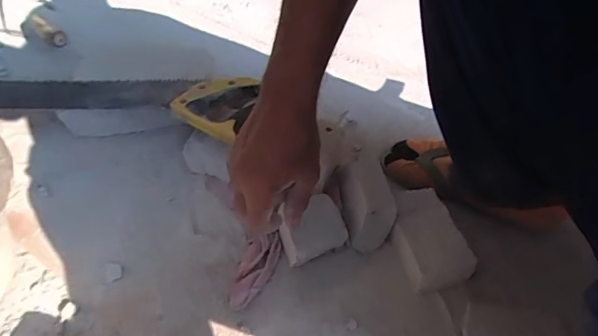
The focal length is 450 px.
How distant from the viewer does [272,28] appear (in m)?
0.898

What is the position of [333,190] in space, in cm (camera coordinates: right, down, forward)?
(4.7, 3.1, 60.6)

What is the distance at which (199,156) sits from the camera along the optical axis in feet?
2.056

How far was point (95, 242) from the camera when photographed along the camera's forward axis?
57.1 cm

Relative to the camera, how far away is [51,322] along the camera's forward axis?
511 millimetres

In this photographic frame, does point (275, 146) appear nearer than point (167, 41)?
Yes

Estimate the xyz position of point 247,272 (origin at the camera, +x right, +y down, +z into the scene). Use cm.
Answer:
(-6.3, 12.9, 54.7)

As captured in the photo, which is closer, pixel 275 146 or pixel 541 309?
pixel 275 146

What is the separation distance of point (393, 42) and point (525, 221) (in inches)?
20.05

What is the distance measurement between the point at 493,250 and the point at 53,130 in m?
0.659

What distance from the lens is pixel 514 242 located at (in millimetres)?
566

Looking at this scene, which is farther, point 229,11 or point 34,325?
point 229,11

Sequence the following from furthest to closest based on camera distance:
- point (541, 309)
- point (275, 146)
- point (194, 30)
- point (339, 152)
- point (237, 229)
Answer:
point (194, 30), point (339, 152), point (237, 229), point (541, 309), point (275, 146)

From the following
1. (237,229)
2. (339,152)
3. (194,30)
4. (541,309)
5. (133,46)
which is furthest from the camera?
(194,30)

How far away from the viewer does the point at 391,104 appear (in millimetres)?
784

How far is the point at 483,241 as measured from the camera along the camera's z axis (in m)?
0.583

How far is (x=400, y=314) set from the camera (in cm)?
53.4

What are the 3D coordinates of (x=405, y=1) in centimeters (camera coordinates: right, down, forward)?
(21.7, -34.0, 91.0)

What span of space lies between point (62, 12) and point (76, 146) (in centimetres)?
35.3

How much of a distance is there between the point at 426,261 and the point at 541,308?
0.132 meters

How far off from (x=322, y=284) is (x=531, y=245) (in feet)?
0.870

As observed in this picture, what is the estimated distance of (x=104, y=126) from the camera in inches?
27.14

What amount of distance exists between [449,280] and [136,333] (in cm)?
37.4
